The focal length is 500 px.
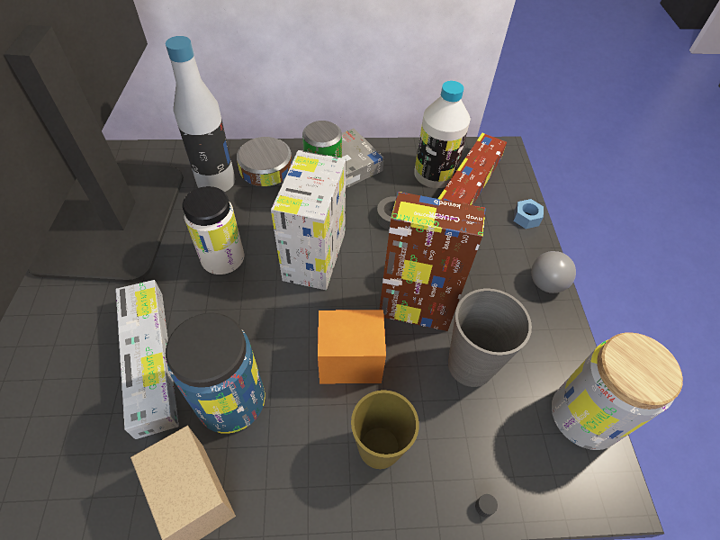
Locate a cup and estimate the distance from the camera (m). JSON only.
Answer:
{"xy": [383, 427], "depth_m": 0.573}

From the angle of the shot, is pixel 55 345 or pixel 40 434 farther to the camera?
pixel 55 345

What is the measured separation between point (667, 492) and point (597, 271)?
0.780 m

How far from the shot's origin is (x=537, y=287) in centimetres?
69.9

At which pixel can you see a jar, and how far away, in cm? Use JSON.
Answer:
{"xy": [213, 229], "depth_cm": 61.3}

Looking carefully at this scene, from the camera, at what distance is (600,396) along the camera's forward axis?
1.605 ft

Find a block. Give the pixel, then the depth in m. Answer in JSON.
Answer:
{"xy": [351, 346], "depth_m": 0.554}

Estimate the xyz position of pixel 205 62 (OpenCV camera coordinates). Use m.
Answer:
(-0.305, -0.409, 0.992)

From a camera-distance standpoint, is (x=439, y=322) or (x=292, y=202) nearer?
(x=292, y=202)

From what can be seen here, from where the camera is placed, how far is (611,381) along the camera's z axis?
47.2cm

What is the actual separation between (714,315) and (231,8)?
185.8 cm

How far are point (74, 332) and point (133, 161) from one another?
0.313 metres

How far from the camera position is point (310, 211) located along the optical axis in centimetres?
57.2

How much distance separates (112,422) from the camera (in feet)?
1.874

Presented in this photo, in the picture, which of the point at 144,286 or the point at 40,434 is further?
the point at 144,286

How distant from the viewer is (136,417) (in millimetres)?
540

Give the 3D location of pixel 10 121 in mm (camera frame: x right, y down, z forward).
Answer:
(-359, -153, 516)

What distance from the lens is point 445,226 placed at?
1.641ft

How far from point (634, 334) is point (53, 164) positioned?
66.8 centimetres

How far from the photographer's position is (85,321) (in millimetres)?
644
